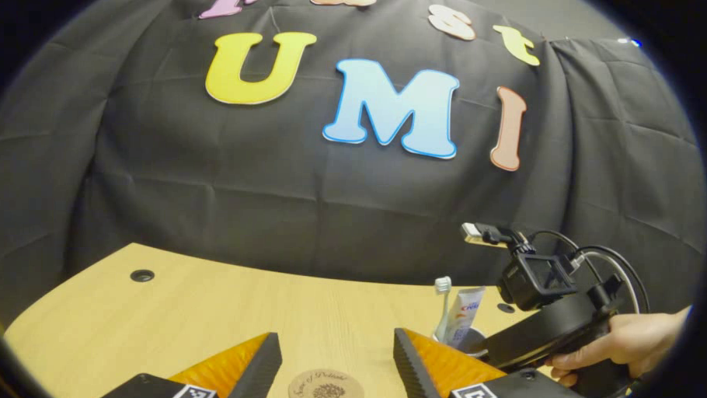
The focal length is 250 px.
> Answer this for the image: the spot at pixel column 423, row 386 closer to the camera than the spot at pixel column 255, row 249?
Yes
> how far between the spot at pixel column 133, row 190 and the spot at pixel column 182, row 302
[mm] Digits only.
611
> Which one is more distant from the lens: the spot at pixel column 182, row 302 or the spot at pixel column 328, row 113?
spot at pixel column 328, row 113
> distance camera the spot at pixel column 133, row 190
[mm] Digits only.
630
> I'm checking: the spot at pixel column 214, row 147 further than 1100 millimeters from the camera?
No
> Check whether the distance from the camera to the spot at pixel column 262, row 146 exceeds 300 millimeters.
Yes
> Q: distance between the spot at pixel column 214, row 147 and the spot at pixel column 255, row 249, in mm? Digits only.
388
